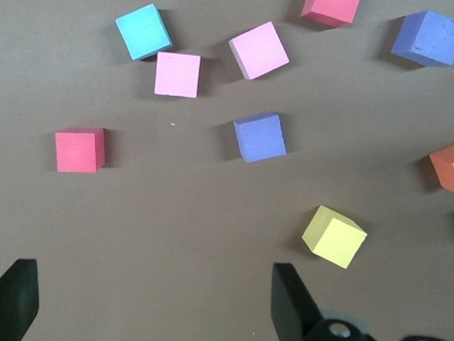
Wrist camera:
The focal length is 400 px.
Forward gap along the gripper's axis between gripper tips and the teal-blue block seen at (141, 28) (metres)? 0.411m
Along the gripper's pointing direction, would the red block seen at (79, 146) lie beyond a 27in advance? No
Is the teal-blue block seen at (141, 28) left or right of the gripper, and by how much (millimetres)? Left by 45mm
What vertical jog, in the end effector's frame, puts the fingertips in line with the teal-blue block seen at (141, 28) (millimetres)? Up by 173mm
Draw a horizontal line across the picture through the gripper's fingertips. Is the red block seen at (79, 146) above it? Yes
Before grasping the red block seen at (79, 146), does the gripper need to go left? Yes
